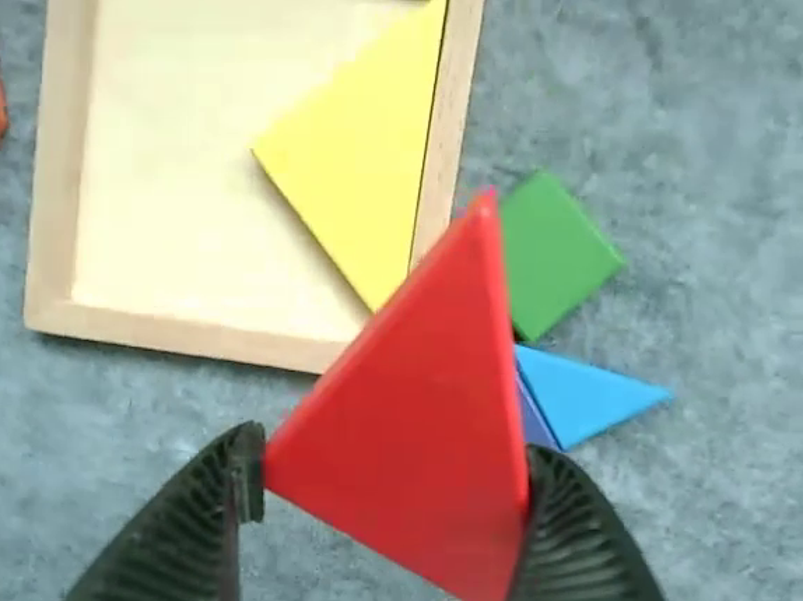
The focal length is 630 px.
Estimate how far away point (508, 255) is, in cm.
17.5
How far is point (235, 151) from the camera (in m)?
0.185
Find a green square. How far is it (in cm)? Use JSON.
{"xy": [550, 252], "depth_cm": 17.4}
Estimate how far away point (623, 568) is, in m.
0.088
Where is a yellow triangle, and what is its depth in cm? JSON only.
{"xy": [353, 150], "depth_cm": 17.5}
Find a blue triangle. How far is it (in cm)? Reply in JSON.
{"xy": [582, 394], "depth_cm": 17.5}
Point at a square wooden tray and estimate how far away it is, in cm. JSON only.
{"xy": [49, 306], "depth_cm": 18.8}
